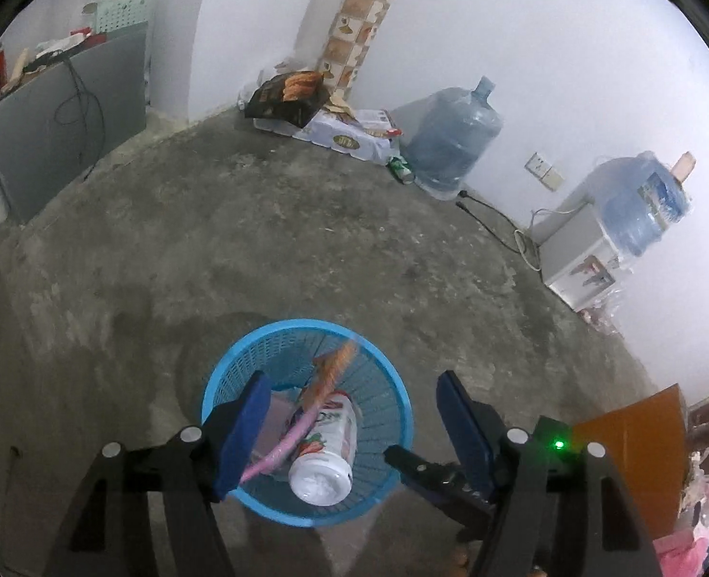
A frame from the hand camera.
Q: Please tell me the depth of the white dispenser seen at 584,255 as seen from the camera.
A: approximately 87.5 centimetres
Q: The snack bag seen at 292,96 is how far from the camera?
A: approximately 77.0 centimetres
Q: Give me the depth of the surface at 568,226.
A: approximately 101.3 centimetres
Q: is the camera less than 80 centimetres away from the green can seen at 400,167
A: no
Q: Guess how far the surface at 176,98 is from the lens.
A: approximately 73.2 centimetres
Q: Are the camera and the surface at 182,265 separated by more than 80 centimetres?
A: no
